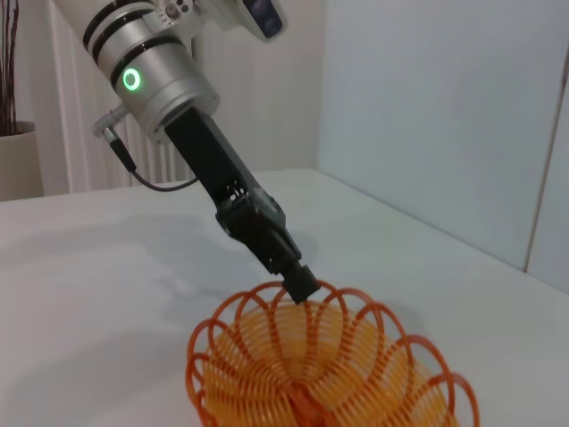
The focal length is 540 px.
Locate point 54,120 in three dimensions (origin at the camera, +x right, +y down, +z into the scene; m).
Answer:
(-0.644, -0.262, 1.539)

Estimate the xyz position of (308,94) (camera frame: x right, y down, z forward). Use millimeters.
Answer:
(44, -220, 997)

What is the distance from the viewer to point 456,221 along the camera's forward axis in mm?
577

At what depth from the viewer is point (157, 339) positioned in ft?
1.282

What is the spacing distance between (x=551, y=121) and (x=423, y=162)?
0.167m

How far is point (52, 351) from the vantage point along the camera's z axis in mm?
377

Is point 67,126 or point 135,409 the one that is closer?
point 135,409

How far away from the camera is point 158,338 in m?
0.392

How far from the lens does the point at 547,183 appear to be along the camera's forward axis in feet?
1.546

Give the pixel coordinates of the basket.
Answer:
(329,374)

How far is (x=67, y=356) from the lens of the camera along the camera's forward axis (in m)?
0.371

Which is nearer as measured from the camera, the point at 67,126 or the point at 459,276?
the point at 459,276

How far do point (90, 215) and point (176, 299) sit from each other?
0.234 meters

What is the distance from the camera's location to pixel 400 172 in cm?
64.9

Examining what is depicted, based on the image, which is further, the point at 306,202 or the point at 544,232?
the point at 306,202

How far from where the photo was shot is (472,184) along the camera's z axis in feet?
1.802

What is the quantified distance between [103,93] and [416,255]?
1213 mm
